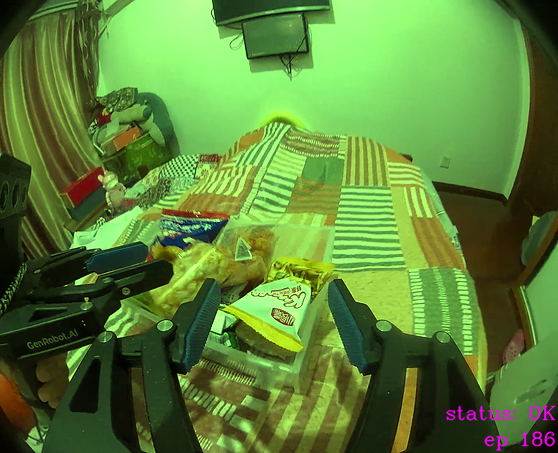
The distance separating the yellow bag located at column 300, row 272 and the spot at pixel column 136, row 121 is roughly 1801 mm.
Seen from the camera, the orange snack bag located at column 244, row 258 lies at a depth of 192 mm.
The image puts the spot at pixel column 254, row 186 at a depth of 512 mm.
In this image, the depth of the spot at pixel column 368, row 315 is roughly 82 mm.
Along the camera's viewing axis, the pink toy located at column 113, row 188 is 869 mm out.
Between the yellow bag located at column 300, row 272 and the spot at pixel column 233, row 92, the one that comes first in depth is the yellow bag located at column 300, row 272.
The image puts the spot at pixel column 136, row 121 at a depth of 1283 mm.
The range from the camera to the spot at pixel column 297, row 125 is 1347 mm.
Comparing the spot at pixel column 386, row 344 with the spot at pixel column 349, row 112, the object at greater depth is the spot at pixel column 349, row 112.
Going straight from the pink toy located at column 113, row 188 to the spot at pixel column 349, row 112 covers 1479 mm.
